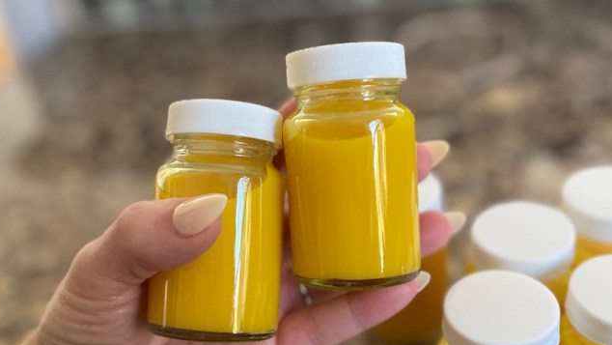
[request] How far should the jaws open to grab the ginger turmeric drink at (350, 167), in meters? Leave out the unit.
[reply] 0.041
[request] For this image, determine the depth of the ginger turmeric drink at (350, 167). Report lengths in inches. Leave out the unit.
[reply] 10.8
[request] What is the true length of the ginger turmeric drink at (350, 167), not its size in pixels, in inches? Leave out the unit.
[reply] 3.0
